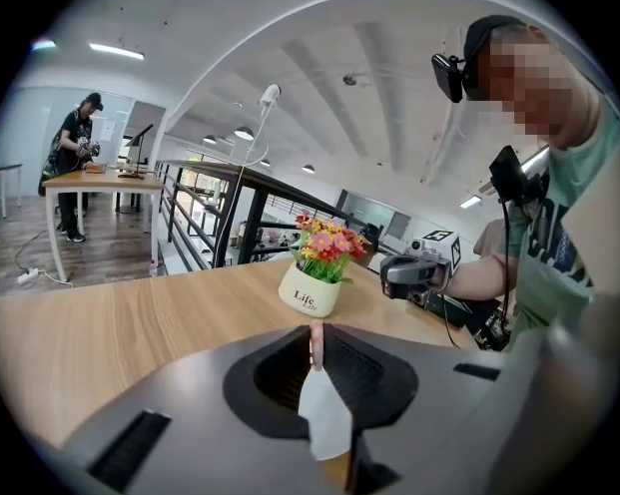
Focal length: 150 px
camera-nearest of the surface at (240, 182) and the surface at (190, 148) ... The surface at (240, 182).
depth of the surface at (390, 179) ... 5604 mm.
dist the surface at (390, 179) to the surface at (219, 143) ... 7697 mm.
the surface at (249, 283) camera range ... 337 mm.
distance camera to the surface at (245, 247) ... 776 mm.
